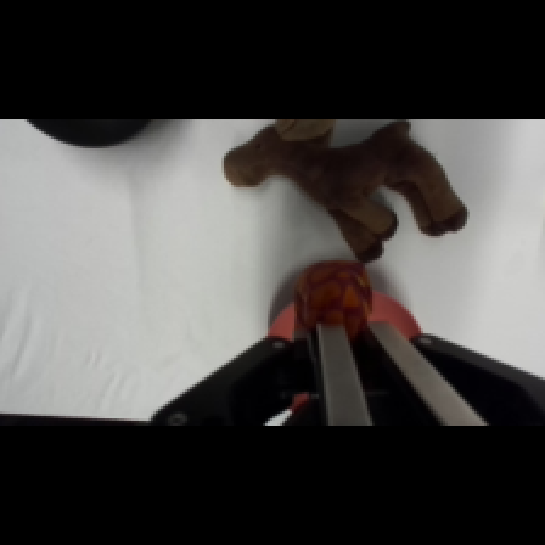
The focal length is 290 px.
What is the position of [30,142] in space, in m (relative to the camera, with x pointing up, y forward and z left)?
(0.152, 0.334, 0.276)

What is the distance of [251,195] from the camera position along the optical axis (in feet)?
1.093

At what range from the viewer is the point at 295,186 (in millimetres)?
327

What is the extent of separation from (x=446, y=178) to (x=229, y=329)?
293 millimetres

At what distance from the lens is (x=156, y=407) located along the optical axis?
42.8cm

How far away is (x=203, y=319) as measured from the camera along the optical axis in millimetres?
382

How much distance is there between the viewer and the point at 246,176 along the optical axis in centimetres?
28.0

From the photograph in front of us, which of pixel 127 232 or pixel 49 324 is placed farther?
pixel 49 324

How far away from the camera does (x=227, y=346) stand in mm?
390

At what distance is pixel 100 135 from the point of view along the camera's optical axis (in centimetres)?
28.0

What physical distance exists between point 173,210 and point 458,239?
0.327 metres

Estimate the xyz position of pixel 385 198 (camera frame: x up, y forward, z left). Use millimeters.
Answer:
(86, 322, -122)

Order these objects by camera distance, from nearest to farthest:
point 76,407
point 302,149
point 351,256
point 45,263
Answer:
point 302,149 → point 351,256 → point 45,263 → point 76,407

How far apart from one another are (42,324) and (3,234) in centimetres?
12.5

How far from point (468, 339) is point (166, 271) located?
38.2 cm

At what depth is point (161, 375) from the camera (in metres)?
0.411

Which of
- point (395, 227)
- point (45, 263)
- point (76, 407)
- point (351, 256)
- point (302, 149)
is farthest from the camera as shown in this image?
point (76, 407)

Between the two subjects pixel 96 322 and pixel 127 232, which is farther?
pixel 96 322

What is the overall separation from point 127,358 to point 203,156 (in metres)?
0.288

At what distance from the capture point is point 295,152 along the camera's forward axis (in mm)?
275

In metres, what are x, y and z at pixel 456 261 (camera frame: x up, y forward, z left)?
(0.017, 0.337, -0.209)

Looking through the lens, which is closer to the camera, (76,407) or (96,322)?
(96,322)

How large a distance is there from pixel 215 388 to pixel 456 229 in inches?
11.33
